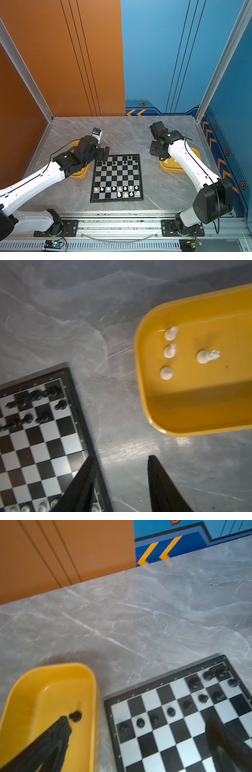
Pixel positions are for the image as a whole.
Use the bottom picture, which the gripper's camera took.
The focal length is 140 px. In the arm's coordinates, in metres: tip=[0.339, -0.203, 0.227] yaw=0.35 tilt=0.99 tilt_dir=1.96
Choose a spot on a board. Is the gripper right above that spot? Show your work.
Board: pixel (161, 737)
Where the gripper would land: (142, 728)
Error right in the image ~ 0.034 m
Error up in the image ~ -0.015 m
Image right, in the arm's axes = (cos(yaw), sin(yaw)) = (cos(0.35), sin(0.35)) = (0.939, 0.343)
Image up, in the arm's axes = (-sin(yaw), cos(yaw)) = (-0.343, 0.939)
Move = error right * image right + error up * image up = 0.034 * (0.939, 0.343) + (-0.015) * (-0.343, 0.939) = (0.037, -0.002) m
Target = tip + move = (0.339, -0.203) + (0.037, -0.002) = (0.376, -0.205) m
Length of the move = sqrt(0.037**2 + (-0.002)**2) = 0.037 m
Lined up (within 0.02 m)? 0.037 >= 0.02, so no
